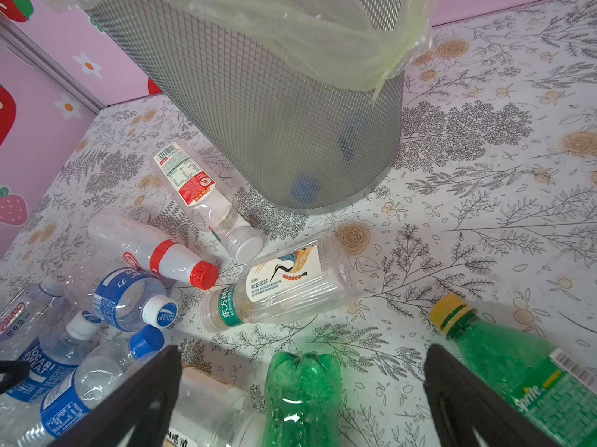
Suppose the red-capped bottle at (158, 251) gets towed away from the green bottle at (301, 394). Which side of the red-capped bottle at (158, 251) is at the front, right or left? left
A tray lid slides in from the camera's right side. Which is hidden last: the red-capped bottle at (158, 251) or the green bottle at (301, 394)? the red-capped bottle
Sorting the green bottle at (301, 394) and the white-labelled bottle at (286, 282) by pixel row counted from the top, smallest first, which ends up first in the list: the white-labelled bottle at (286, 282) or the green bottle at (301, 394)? the white-labelled bottle
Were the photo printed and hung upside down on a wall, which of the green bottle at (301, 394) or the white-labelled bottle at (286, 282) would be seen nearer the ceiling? the green bottle
